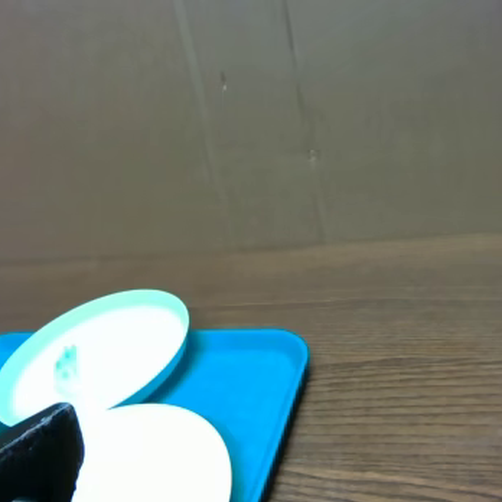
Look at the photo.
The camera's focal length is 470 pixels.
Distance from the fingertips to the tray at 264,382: 316 mm.
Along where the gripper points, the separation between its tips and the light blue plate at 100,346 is 329 mm.
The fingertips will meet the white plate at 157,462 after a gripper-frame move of 105 mm to the left, 201 mm down and 170 mm forward.
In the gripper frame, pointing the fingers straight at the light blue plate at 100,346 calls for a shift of 213 mm to the left and 214 mm down.
